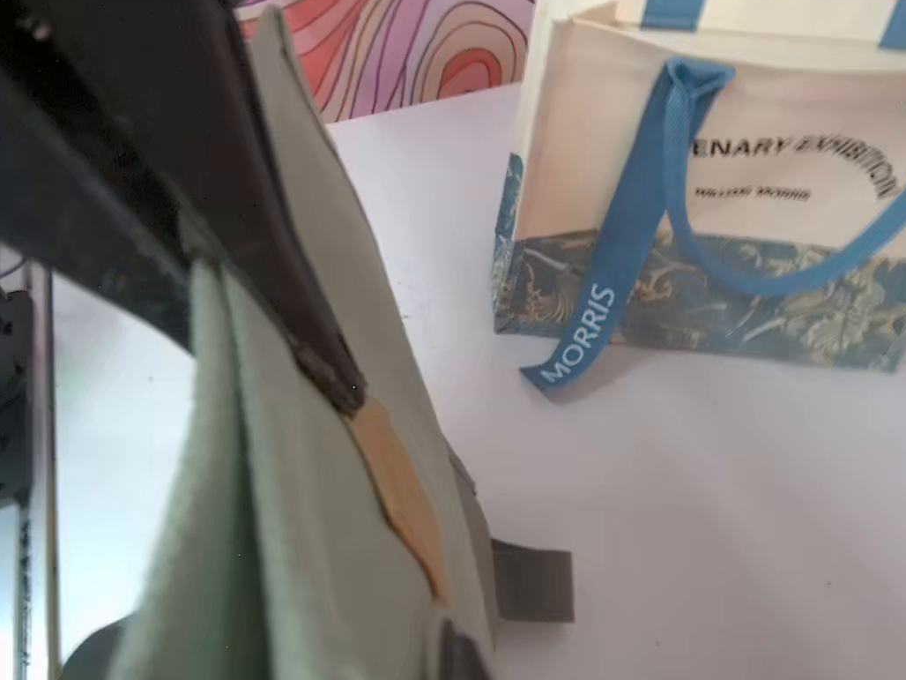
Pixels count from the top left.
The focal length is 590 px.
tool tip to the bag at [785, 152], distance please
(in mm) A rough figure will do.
432 millimetres.
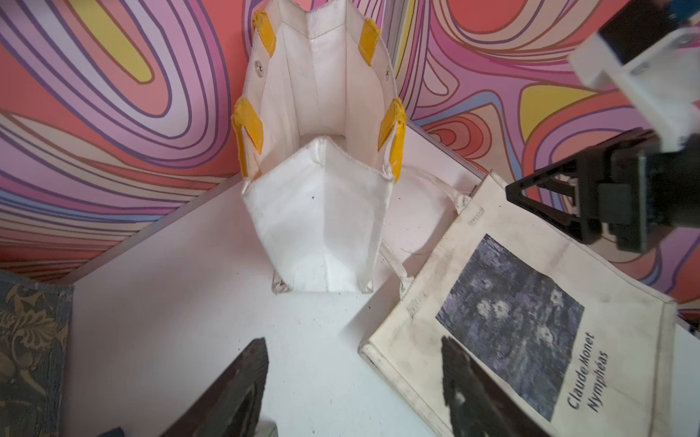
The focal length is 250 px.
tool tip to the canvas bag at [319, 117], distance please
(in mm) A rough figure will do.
447 millimetres.
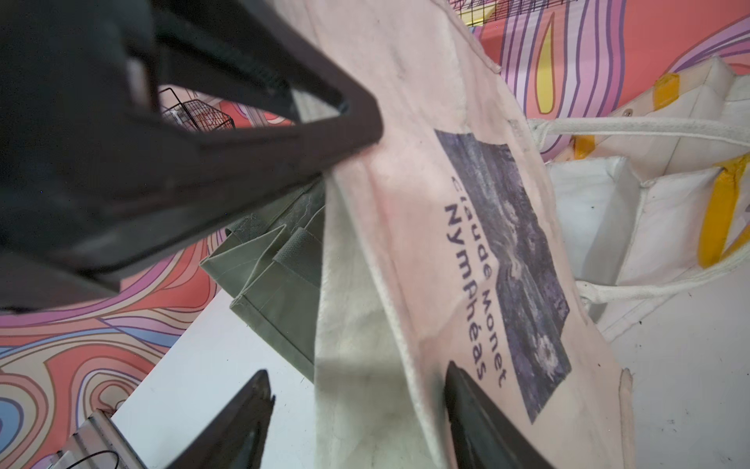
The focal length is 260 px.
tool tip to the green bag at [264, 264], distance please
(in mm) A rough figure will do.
203 millimetres.
